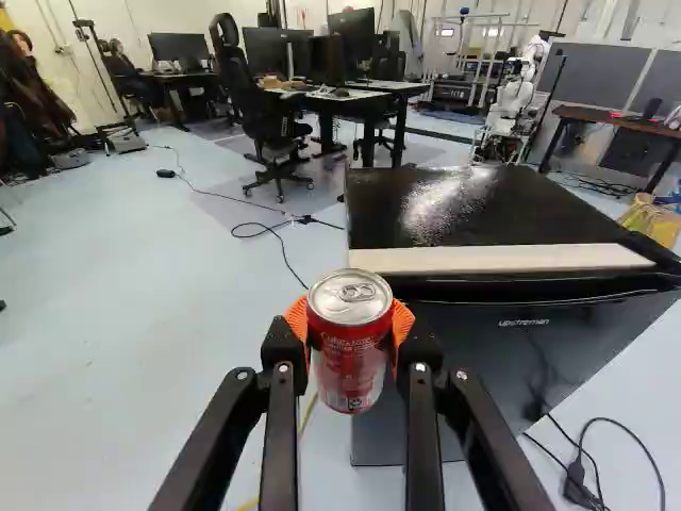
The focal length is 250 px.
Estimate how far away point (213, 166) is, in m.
2.88
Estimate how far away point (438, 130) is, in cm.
417.1
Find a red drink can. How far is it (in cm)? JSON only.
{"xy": [353, 368], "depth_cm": 16.8}
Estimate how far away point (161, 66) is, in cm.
401.2
